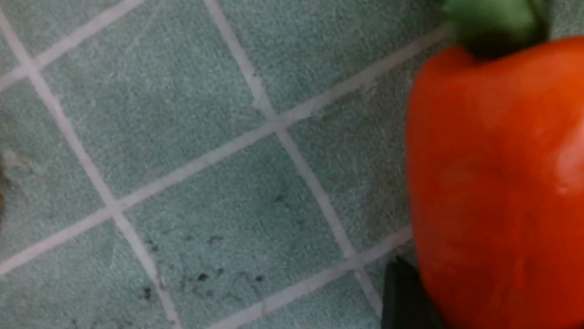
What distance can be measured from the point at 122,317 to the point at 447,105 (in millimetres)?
101

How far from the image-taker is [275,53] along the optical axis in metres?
0.12

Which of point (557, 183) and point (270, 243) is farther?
point (270, 243)

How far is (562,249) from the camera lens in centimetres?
8.1

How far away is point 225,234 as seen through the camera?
0.415 feet

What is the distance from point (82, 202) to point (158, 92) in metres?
0.04

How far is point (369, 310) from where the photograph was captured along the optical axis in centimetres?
12.6

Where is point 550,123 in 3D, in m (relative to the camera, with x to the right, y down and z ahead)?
(0.042, -0.007, 0.077)

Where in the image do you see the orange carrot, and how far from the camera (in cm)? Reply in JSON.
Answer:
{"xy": [514, 193], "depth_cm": 8.0}

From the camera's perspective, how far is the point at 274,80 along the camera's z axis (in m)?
0.12

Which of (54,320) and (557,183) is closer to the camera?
(557,183)

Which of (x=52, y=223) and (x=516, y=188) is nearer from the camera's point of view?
(x=516, y=188)

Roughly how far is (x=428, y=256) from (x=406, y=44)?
5.2cm

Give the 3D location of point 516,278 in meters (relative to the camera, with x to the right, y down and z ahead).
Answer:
(0.040, 0.020, 0.084)

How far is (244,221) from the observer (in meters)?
0.13

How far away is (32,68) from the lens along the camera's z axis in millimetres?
125

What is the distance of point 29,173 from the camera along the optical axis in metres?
0.13

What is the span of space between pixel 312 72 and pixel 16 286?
98 mm
